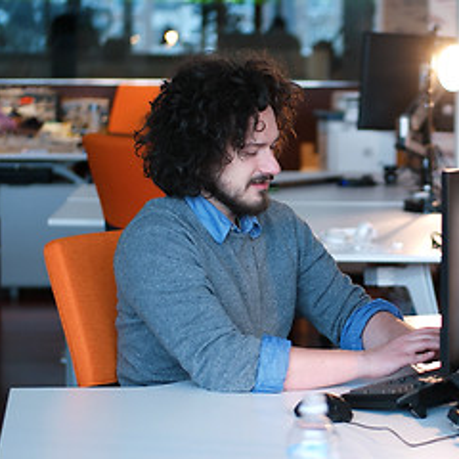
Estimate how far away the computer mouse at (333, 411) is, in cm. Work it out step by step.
Opposite edges: (294, 406), (353, 415)
Physical size ≈ 9.7 cm
Apparent size = √((353 − 294)² + (415 − 406)²) = 60 px
Focal length ≈ 1690 px
Depth = focal length × physical size ÷ apparent size = 1690 × 9.7 ÷ 60 = 273.2 cm
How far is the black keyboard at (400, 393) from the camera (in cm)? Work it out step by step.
Opposite edges: (352, 408), (454, 384)
Physical size ≈ 17.4 cm
Apparent size = √((454 − 352)² + (408 − 384)²) = 105 px
Depth = focal length × physical size ÷ apparent size = 1690 × 17.4 ÷ 105 = 280.1 cm
